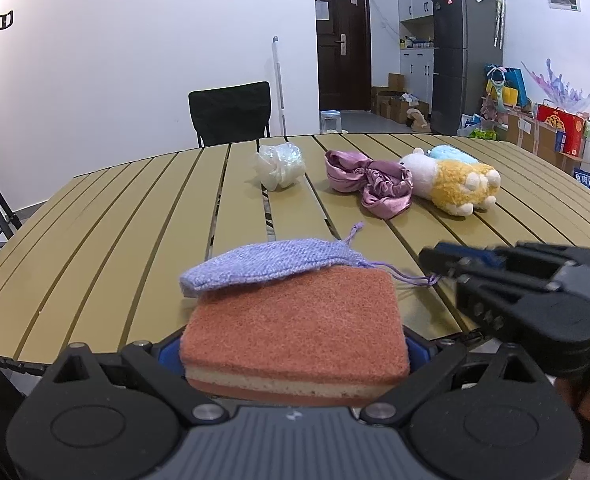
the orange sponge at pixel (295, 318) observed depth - 5in.
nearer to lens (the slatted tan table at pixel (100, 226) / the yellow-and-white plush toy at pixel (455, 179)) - The yellow-and-white plush toy.
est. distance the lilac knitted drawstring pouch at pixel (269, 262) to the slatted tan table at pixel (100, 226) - 12in.
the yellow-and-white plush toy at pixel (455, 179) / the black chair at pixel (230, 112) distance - 44in.
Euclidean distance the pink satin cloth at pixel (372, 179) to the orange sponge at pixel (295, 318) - 9in.
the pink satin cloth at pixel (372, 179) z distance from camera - 12in.
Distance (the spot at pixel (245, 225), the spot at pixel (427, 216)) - 8in.
